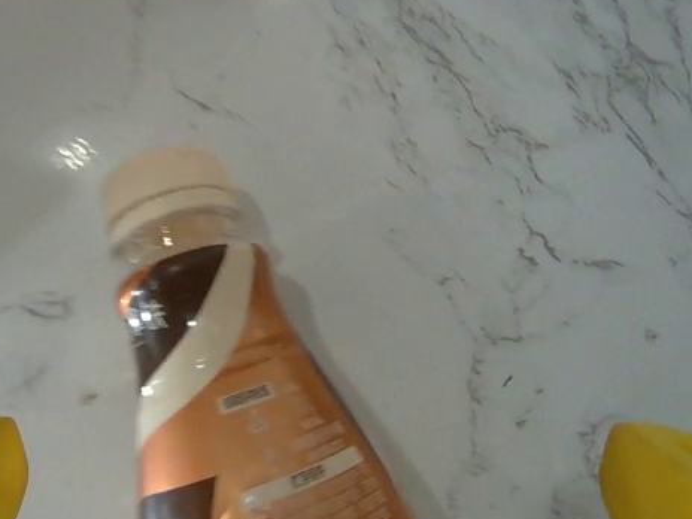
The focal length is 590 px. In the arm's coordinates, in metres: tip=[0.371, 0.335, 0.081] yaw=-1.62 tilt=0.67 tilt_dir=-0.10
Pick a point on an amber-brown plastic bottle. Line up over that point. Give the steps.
Amber-brown plastic bottle: at (266, 483)
Spot straight below the gripper: (310, 437)
Offset right in the picture: about -0.009 m
Offset up in the picture: about -0.007 m
Picture right, in the arm's axes = (cos(yaw), sin(yaw)) = (cos(-1.62), sin(-1.62)) = (-0.049, -0.999)
Picture up, in the arm's axes = (-sin(yaw), cos(yaw)) = (0.999, -0.049)
Move = offset right * picture right + offset up * picture up = -0.009 * (-0.049, -0.999) + (-0.007) * (0.999, -0.049) = (-0.007, 0.009) m
Goal = tip + move = (0.371, 0.335) + (-0.007, 0.009) = (0.364, 0.344) m
Distance to move = sqrt((-0.007)^2 + 0.009^2) = 0.011 m
Lined up before the move (within 0.02 m)? 0.011 < 0.02, so yes
